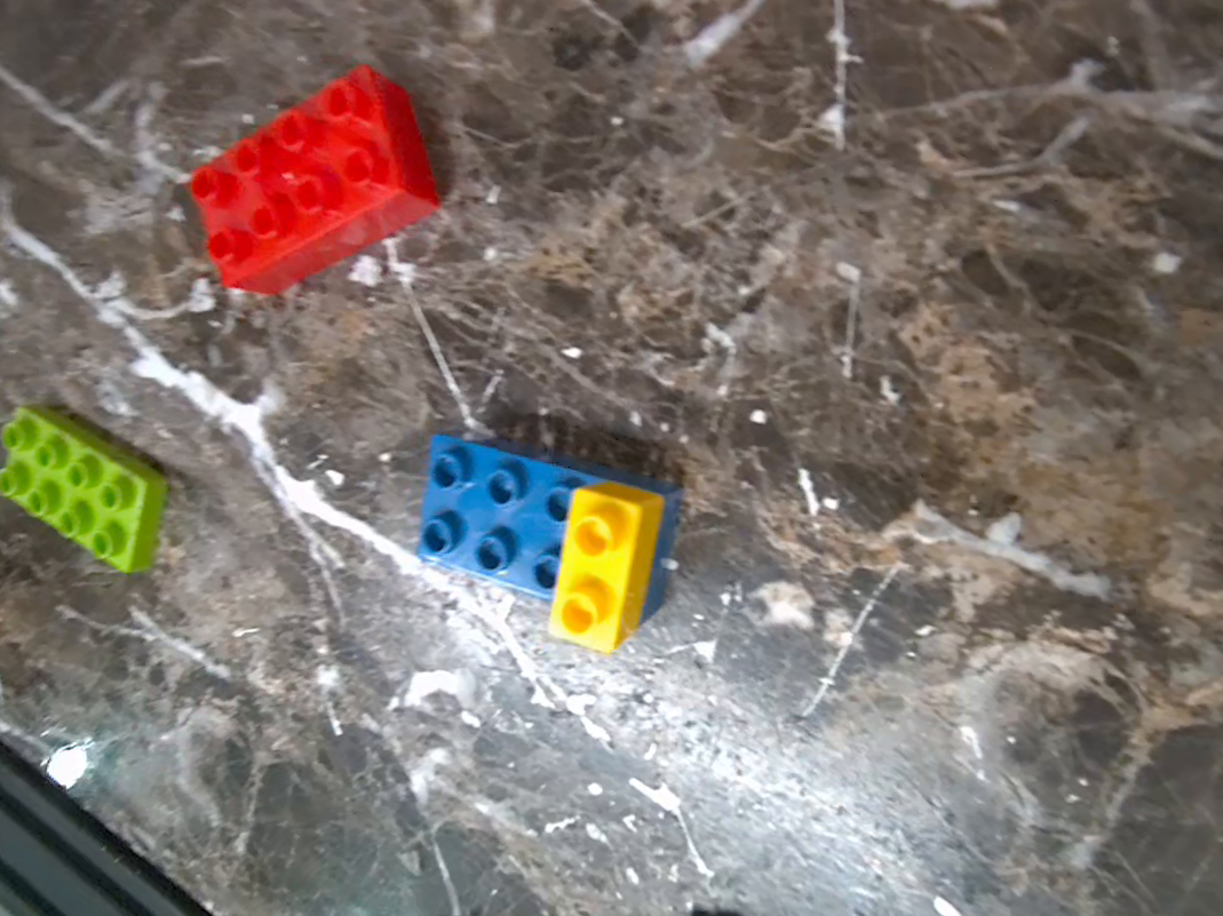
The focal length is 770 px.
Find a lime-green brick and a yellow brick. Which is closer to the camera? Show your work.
Lime-green brick: at (78, 485), depth ≈ 26.0 cm
Yellow brick: at (608, 565), depth ≈ 16.6 cm
Comparison: 16.6 < 26.0
Answer: yellow brick
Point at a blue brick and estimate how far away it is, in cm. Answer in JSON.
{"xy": [501, 514], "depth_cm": 19.5}
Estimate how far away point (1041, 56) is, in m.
0.16
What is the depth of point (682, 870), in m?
0.21
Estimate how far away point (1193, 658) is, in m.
0.16
